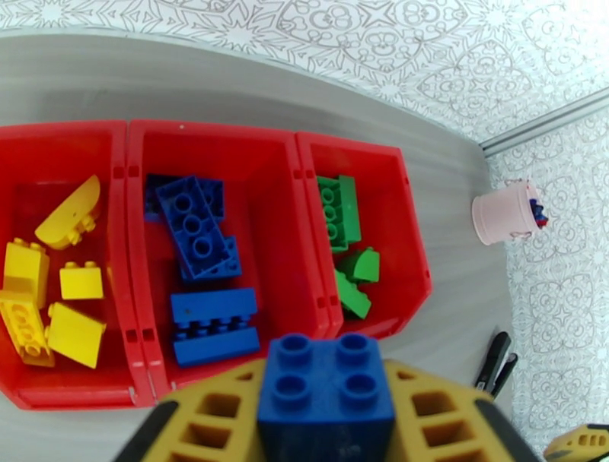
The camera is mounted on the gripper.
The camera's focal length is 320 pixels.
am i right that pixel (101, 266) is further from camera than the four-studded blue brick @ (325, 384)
yes
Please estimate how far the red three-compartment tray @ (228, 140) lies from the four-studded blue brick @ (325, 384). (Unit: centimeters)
17.3 cm
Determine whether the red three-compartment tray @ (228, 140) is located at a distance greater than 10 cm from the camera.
yes
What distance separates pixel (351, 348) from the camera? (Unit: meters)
0.078 m
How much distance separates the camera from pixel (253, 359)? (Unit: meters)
0.205 m
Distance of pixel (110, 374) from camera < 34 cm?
yes
